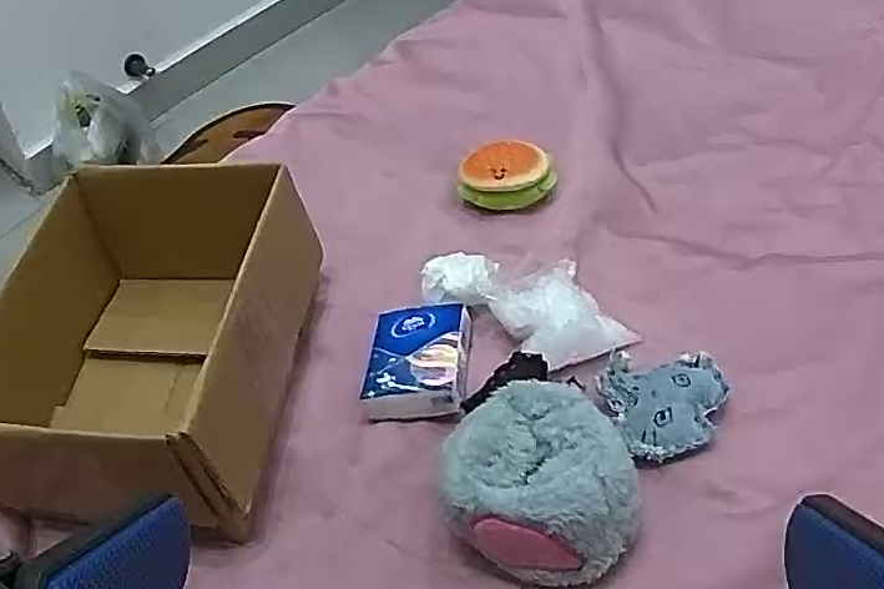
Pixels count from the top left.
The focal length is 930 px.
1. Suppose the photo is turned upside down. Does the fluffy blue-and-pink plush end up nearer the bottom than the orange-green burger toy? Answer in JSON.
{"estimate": "no"}
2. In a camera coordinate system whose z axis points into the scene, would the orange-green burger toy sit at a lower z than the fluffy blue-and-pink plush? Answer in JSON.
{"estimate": "no"}
